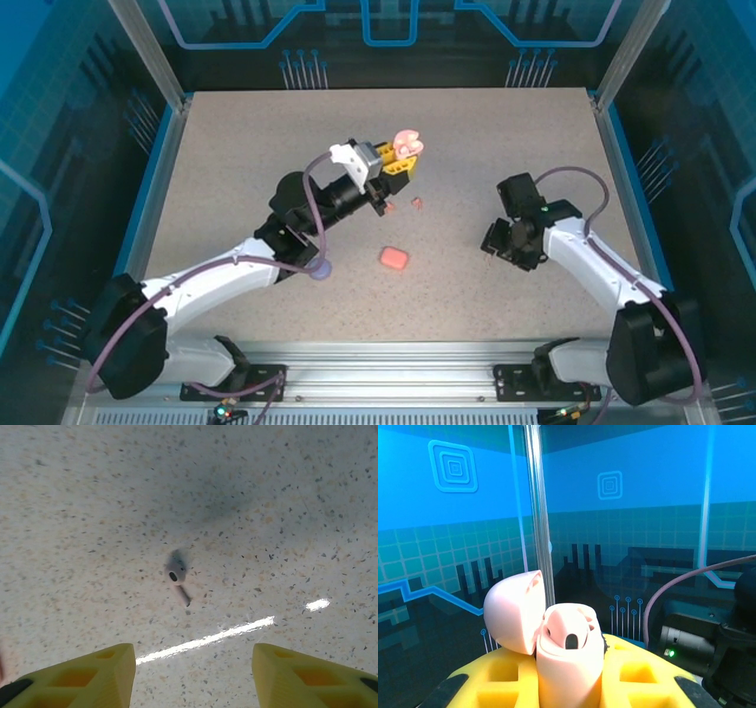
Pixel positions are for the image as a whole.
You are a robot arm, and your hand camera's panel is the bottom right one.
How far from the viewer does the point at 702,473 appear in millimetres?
531

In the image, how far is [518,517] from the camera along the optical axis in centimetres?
74.7

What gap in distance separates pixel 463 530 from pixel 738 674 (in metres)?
0.608

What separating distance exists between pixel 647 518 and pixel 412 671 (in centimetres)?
68.7

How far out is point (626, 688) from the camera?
0.061 meters

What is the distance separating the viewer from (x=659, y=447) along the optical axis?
56.6 centimetres

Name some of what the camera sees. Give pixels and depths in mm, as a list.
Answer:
- open charging case [568,660]: 64 mm

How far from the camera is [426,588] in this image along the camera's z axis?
20.87 inches

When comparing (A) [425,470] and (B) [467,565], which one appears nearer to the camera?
(A) [425,470]

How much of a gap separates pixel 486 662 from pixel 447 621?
58.8 centimetres

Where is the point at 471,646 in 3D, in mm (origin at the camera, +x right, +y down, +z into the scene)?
(-267, 224, 636)

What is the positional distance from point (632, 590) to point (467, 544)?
1.613ft

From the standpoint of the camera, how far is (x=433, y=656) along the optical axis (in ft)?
1.807

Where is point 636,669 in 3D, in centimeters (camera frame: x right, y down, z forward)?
(2.1, 3.1, 6.7)

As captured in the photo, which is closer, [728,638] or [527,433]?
[728,638]

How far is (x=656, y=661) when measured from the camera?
0.071 metres

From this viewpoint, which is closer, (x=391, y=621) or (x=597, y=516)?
(x=391, y=621)

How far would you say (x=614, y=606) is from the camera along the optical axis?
750mm
